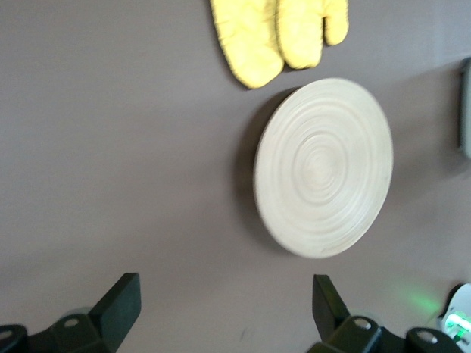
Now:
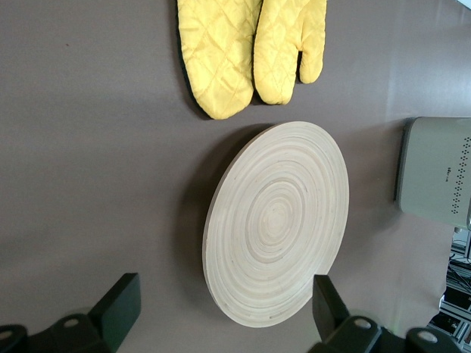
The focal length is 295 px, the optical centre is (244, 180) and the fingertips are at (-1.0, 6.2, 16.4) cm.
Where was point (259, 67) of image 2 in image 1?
[284, 39]
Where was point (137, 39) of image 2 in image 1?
[187, 39]
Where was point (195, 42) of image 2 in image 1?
[229, 30]
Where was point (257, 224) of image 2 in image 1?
[301, 173]
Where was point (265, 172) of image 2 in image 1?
[302, 127]
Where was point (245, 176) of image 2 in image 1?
[284, 133]
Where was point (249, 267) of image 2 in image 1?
[299, 209]
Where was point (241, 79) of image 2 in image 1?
[271, 53]
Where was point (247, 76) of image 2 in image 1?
[276, 48]
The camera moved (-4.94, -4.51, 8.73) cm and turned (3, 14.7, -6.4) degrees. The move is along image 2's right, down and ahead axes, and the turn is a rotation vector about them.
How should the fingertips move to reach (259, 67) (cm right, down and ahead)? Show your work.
Same point in image 1: (284, 39)
Lens distortion: small
With the camera's turn undone = (284, 39) rotated by (-3, -14.7, 6.4) degrees = (222, 60)
Shift in x = 222 - 259 = -37 px
Pixels from centre = 222 - 244 = -22 px
Depth = (focal length * move right - pixels from centre * move ahead) / shift = (295 * (-4.94) - (-22) * 8.73) / (-37) = (-1457.3 - (-192.06)) / (-37) = -1265.24 / (-37) = 34.2 cm
Right of the camera = (x - centre x) * depth / focal length = (259 - 244) * 34.2 / 295 = 1.7 cm
Down from the camera = (y - centre y) * depth / focal length = (67 - 180) * 34.2 / 295 = -13.1 cm
From the fingertips = (right, down, depth) - fingertips = (1.7, -13.1, 34.2) - (-1.0, 6.2, 16.4) = (2.7, -19.3, 17.8) cm
Would the fingertips close on that exact spot? no
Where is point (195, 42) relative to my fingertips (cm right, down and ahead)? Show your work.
Same point in image 1: (229, 30)
Lens distortion: small
With the camera's turn undone = (229, 30) rotated by (-3, -14.7, 6.4) degrees = (169, 39)
Shift in x = 169 - 195 = -26 px
Pixels from centre = 169 - 244 = -75 px
Depth = (focal length * move right - pixels from centre * move ahead) / shift = (295 * (-4.94) - (-75) * 8.73) / (-26) = (-1457.3 - (-654.75)) / (-26) = -802.55 / (-26) = 30.9 cm
Right of the camera ≈ -5.2 cm
Down from the camera ≈ -14.7 cm
From the fingertips = (right, down, depth) - fingertips = (-5.2, -14.7, 30.9) - (-1.0, 6.2, 16.4) = (-4.2, -20.9, 14.5) cm
Would the fingertips close on that exact spot? no
